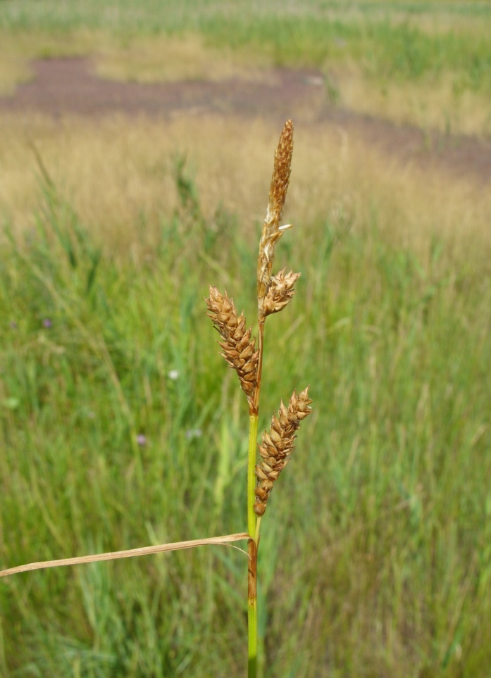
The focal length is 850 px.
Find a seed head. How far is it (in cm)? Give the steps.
Position in the image: (275, 208)
Endpoints: (260, 299), (289, 120)
Apparent size = √((289 - 260)² + (299 - 120)²) = 181 px
True size ≈ 2.7 cm
Depth = focal length × true size / apparent size = 850 × 2.7 / 181 = 12.7 cm
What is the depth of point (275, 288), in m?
0.131
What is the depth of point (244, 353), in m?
0.130
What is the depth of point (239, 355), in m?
0.131
